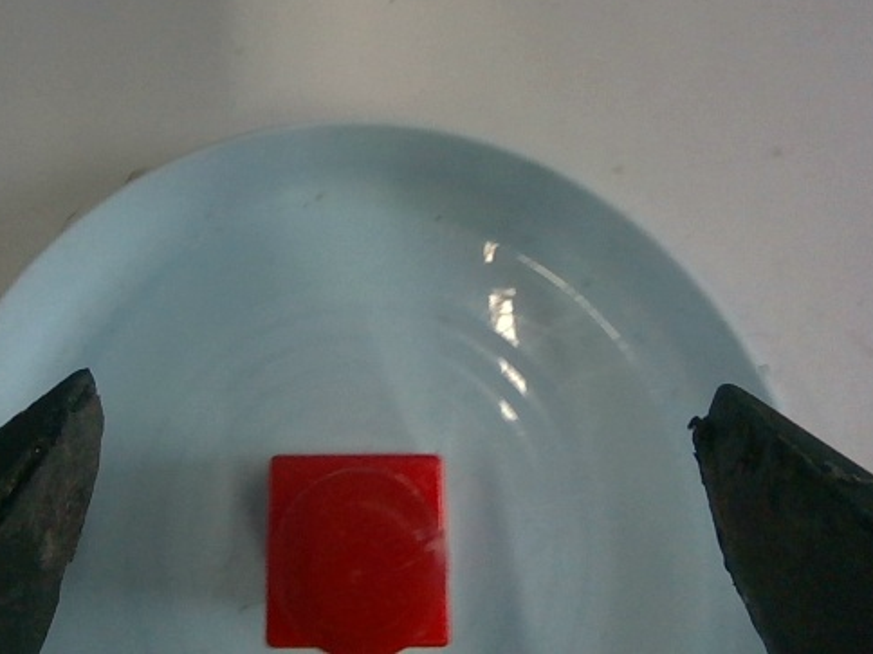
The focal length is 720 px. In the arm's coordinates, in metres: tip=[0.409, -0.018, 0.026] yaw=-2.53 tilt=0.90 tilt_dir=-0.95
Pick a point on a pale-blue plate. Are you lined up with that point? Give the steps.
Pale-blue plate: at (341, 258)
Where the gripper would land, going straight down: (378, 443)
Gap right in the picture ≈ -0.008 m
Gap up in the picture ≈ 0.044 m
Picture right, in the arm's axes = (cos(yaw), sin(yaw)) = (cos(-2.53), sin(-2.53)) = (-0.819, -0.574)
Picture up, in the arm's axes = (-sin(yaw), cos(yaw)) = (0.574, -0.819)
Move = gap right × picture right + gap up × picture up = -0.008 × (-0.819, -0.574) + 0.044 × (0.574, -0.819) = (0.032, -0.031) m
Target = tip + move = (0.409, -0.018) + (0.032, -0.031) = (0.441, -0.049) m
Length of the move = √(0.032² + (-0.031)²) = 0.045 m
Lined up (within 0.02 m)? 0.045 ≥ 0.02, so no
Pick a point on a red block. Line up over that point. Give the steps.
Red block: at (358, 552)
Where the gripper would land, going straight down: (378, 443)
Gap right in the picture ≈ -0.005 m
Gap up in the picture ≈ -0.021 m
Picture right, in the arm's axes = (cos(yaw), sin(yaw)) = (cos(-2.53), sin(-2.53)) = (-0.819, -0.574)
Picture up, in the arm's axes = (-sin(yaw), cos(yaw)) = (0.574, -0.819)
Move = gap right × picture right + gap up × picture up = -0.005 × (-0.819, -0.574) + (-0.021) × (0.574, -0.819) = (-0.008, 0.020) m
Target = tip + move = (0.409, -0.018) + (-0.008, 0.020) = (0.401, 0.002) m
Length of the move = √((-0.008)² + 0.020²) = 0.022 m
Lined up before moving (within 0.02 m)? 0.022 ≥ 0.02, so no
